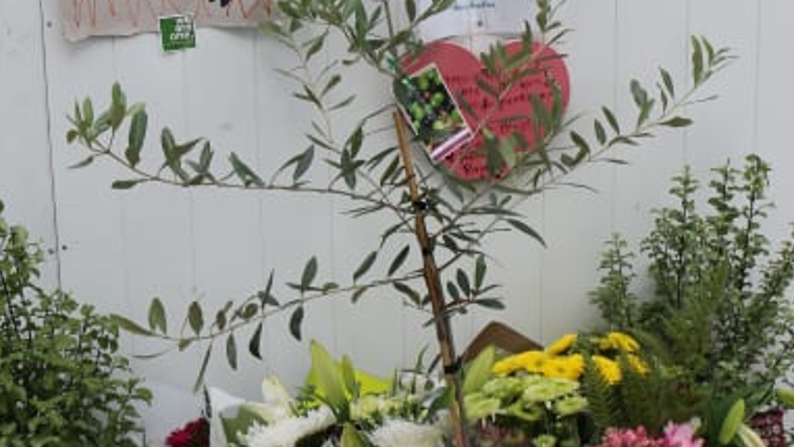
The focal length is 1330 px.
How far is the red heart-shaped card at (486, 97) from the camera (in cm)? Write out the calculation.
Edge pixels: (404, 77), (570, 78)
True span ≈ 29.7 cm
Apparent span = √((570 - 404)² + (78 - 77)²) = 166 px
Depth = focal length × true span / apparent span = 1330 × 29.7 / 166 = 238.0 cm
